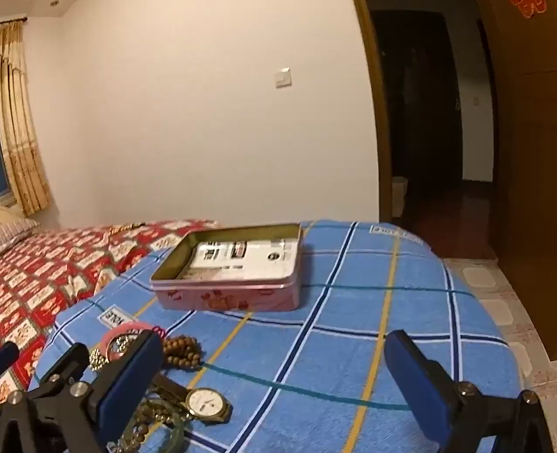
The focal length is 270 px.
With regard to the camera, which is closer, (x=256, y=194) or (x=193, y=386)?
(x=193, y=386)

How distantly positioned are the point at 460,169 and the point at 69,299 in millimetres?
3298

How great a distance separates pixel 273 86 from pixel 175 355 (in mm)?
1358

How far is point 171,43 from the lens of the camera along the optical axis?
1.28 meters

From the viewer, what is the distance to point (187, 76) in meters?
1.35

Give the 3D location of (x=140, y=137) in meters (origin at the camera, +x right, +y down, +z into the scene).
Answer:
(-0.949, -0.643, 1.609)

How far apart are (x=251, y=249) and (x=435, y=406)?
1.296 feet

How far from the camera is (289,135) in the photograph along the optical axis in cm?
136.1

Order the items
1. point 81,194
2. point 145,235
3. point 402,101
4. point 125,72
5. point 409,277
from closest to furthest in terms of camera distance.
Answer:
point 409,277 < point 145,235 < point 125,72 < point 81,194 < point 402,101

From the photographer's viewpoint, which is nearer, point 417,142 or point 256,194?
point 256,194

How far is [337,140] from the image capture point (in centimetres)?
130.2

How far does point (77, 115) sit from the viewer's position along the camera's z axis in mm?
1676

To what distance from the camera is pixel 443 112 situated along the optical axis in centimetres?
225.9

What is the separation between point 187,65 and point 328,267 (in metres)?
1.54

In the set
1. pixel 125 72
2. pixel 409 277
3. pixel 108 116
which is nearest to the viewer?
pixel 409 277

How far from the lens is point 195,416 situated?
0.17 m

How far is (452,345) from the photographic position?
19.3cm

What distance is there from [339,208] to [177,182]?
3.433 feet

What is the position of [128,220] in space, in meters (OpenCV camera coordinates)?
(-1.234, -0.078, 1.950)

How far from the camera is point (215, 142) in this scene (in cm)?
148.6

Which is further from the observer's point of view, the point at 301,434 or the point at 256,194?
the point at 256,194

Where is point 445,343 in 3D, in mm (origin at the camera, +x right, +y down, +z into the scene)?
(160, 106, 198)

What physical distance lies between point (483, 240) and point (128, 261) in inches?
86.14
